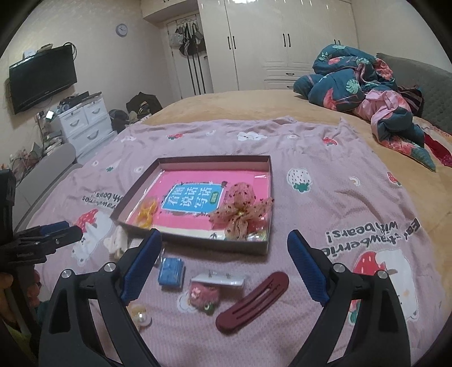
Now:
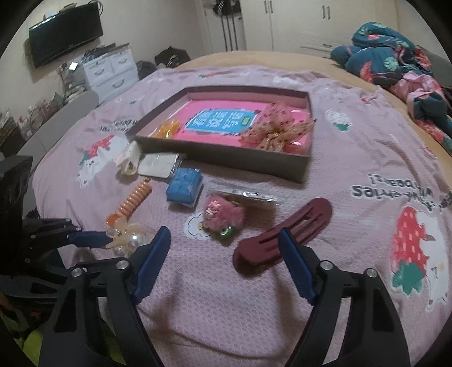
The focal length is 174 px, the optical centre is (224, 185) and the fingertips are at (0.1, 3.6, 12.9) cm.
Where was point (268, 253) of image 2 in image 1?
[240, 319]
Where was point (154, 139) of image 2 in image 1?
[137, 227]
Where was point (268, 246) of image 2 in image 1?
[240, 315]
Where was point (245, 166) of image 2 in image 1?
[218, 248]
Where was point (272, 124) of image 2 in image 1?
[236, 205]
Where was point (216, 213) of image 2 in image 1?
[199, 296]
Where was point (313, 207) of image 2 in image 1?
[272, 280]
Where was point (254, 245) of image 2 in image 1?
[229, 316]
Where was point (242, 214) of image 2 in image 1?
[218, 293]
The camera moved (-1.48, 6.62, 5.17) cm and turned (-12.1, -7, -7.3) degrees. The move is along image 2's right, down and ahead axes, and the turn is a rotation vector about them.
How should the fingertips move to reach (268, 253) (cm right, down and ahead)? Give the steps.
Same point in image 1: (240, 319)
Lens distortion: too large to triangulate
Depth ≈ 12.9 cm
Right of the camera ≈ 3.5 cm
Down from the camera ≈ 5.4 cm
From the fingertips = (right, down, depth) − fingertips = (3.5, 5.4, 12.9) − (0.1, 3.6, 12.9) = (3.4, 1.8, 0.0) cm
Is that point where the fingertips would close? maybe
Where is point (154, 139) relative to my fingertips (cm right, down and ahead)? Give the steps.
Same point in image 1: (137, 227)
Lens distortion: too large to triangulate
Depth ≈ 23.9 cm
Right of the camera ≈ -10.5 cm
Down from the camera ≈ -6.9 cm
From the fingertips = (right, down, depth) − fingertips = (-10.5, -6.9, 23.9) − (0.1, 3.6, 12.9) = (-10.6, -10.5, 11.0) cm
Is that point where the fingertips would close? no
